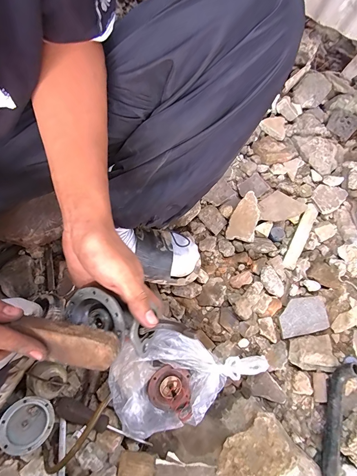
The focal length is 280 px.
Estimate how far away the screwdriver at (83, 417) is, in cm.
46.0
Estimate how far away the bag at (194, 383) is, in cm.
48.8
